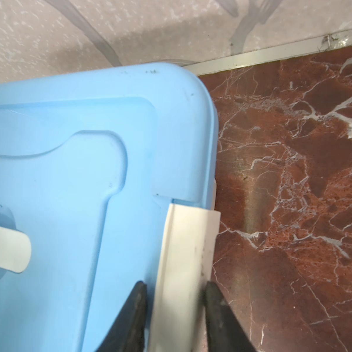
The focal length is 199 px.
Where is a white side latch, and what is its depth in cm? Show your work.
Pixel: (185, 259)
Endpoints: (157, 277), (205, 285)
Apparent size = √((205 - 157)² + (285 - 277)²) = 49 px
True size ≈ 2.2 cm
Depth = focal length · true size / apparent size = 199 · 2.2 / 49 = 8.9 cm
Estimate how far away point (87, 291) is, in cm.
10.9
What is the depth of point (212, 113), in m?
0.101
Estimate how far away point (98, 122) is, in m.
0.126
